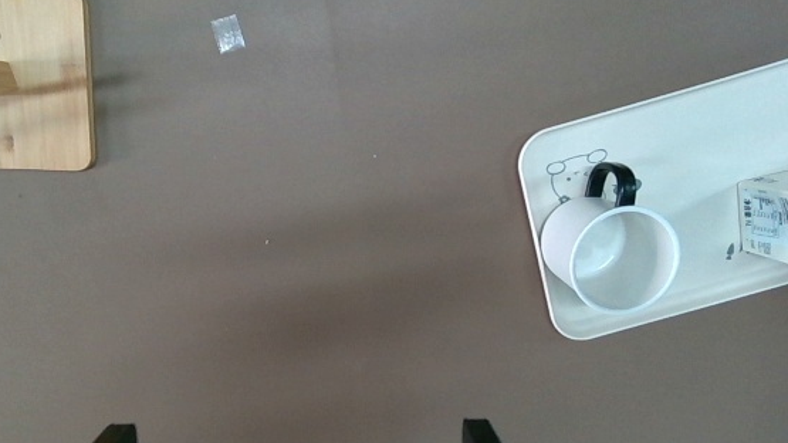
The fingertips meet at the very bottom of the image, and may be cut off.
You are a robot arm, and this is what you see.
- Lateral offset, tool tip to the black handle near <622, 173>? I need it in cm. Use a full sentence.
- Relative to the jaws, the side-to-side position of the black handle near <622, 173> is 25.0 cm right.
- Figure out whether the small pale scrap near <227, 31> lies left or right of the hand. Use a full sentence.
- From the hand's current position, the small pale scrap near <227, 31> is to the left.
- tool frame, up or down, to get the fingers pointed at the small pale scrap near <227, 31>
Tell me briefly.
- Move the gripper up.
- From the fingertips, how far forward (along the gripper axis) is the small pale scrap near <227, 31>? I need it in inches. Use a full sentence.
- The along-axis distance from the fingertips to the small pale scrap near <227, 31> works out to 13.7 in.
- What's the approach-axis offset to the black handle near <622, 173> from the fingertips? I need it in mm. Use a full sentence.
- Projected onto the approach axis, the distance from the fingertips to the black handle near <622, 173> comes to 307 mm.
